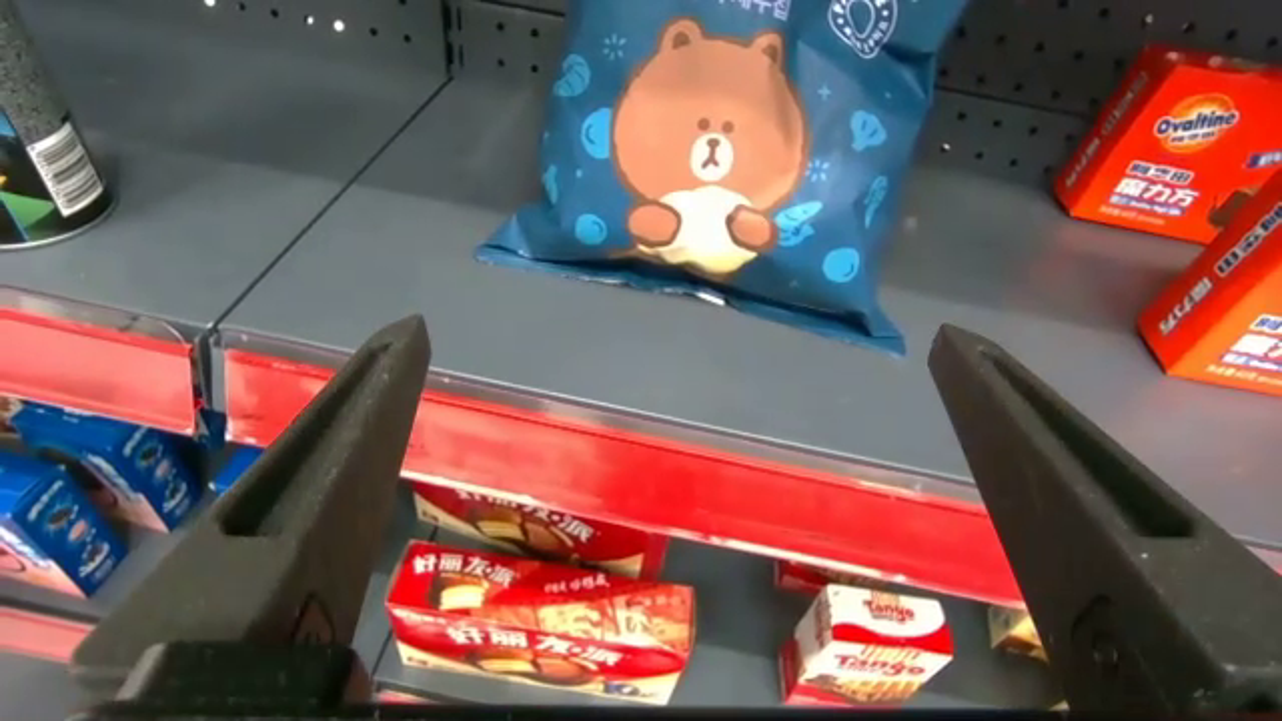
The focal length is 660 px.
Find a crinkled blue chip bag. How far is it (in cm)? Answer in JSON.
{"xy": [736, 107], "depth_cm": 27.0}
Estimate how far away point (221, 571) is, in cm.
6.9
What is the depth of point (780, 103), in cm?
27.2
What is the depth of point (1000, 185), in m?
0.476
